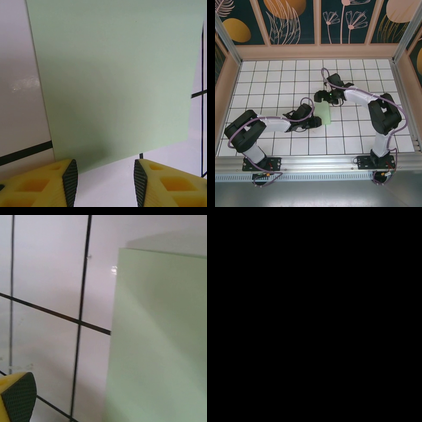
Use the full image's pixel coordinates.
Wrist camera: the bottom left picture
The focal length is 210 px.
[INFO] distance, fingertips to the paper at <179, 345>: 6.1cm.
